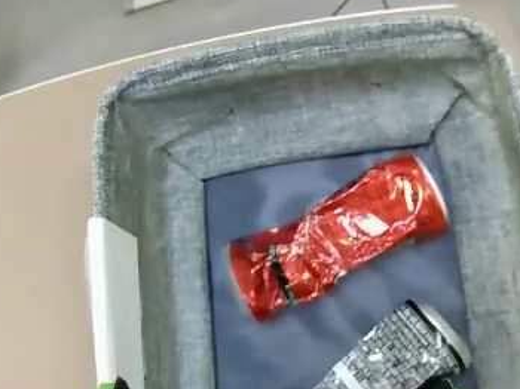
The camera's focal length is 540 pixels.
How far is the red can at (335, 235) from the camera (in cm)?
31.0
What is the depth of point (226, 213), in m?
0.342
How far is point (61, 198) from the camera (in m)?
0.390
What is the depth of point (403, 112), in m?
0.296
